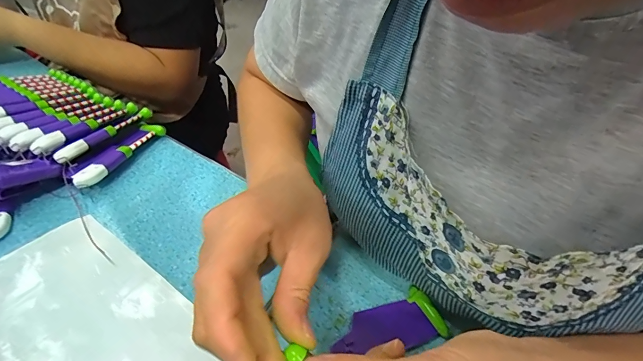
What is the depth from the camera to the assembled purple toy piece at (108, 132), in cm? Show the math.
Edge pixels: (55, 160), (148, 109)
Actual size parallel to the image plane ≈ 11.3 cm
Size in pixels = √((148 - 55)² + (160 - 109)²) = 106 px
Focal length ≈ 360 px
Depth = focal length × actual size / size in pixels = 360 × 11.3 / 106 = 38.4 cm
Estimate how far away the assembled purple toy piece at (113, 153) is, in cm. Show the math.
Edge pixels: (72, 183), (164, 127)
Actual size parallel to the image plane ≈ 11.5 cm
Size in pixels = √((164 - 72)² + (183 - 127)²) = 108 px
Depth = focal length × actual size / size in pixels = 360 × 11.5 / 108 = 38.3 cm
